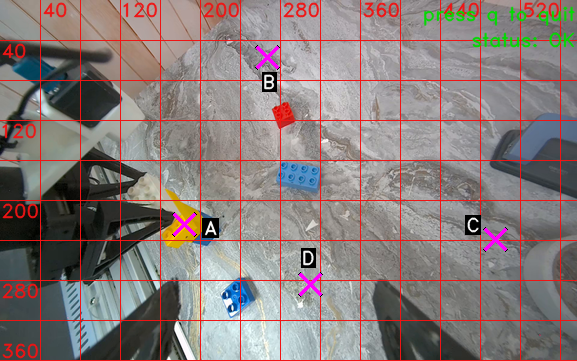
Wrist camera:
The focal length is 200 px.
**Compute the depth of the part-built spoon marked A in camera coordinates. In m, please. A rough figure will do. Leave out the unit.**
0.23

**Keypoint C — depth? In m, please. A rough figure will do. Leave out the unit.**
0.23

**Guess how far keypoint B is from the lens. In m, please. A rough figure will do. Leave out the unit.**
0.47

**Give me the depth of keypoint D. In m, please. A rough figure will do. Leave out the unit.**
0.26

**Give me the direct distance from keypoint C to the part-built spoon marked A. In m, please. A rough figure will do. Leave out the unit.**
0.36

